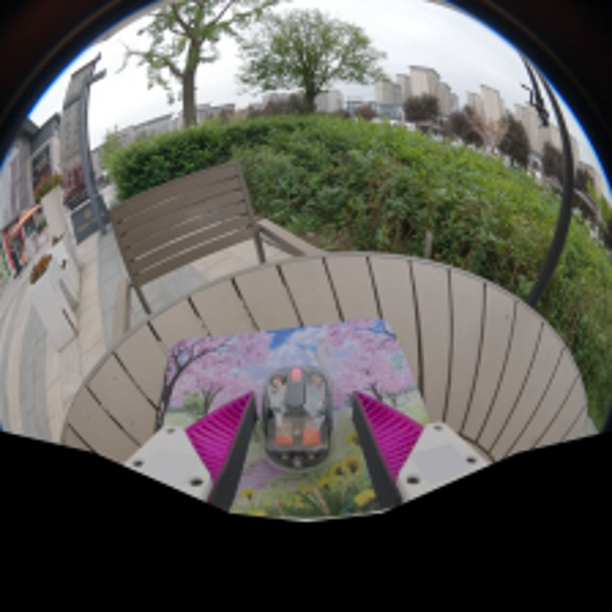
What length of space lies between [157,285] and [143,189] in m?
1.65

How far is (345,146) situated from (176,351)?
2.58 metres

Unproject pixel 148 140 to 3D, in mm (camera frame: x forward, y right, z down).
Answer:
(1918, -1992, -2080)

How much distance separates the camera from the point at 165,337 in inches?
11.03

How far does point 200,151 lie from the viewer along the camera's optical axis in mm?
2465

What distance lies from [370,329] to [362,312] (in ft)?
0.10

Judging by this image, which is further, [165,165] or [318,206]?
[165,165]

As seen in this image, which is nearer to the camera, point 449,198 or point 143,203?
point 143,203

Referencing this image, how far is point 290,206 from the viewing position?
209.3cm

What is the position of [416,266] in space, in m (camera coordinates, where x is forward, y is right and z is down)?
(0.373, 0.187, -0.066)

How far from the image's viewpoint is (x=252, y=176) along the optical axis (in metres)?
2.21

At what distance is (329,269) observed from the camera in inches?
14.64

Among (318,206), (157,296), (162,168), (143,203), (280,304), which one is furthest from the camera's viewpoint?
(162,168)

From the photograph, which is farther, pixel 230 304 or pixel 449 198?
pixel 449 198

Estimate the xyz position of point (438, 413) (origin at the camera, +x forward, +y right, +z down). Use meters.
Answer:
(0.194, 0.132, 0.109)

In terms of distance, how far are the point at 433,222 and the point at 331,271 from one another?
1378 mm

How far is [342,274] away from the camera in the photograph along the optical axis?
1.183 ft

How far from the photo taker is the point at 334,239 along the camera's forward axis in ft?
6.60

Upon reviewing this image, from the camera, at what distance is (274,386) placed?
20.4 centimetres

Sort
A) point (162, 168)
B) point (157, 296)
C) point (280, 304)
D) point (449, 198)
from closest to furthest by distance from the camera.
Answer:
point (280, 304) → point (449, 198) → point (157, 296) → point (162, 168)

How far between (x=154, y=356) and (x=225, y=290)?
14.4cm

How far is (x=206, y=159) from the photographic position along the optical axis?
8.495 ft

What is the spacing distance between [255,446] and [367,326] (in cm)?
18.4
